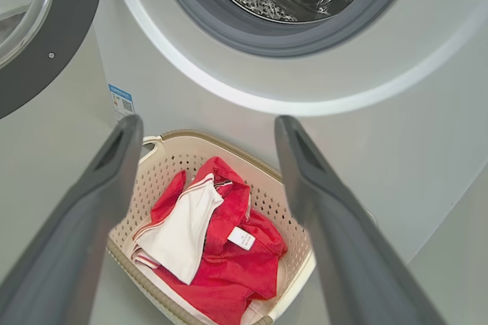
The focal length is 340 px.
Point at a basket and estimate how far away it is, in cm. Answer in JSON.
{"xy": [182, 150], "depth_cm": 56.5}
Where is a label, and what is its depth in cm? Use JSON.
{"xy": [124, 106], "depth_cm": 66.7}
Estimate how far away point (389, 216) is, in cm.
44.4
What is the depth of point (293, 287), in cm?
35.9
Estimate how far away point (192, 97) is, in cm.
52.9
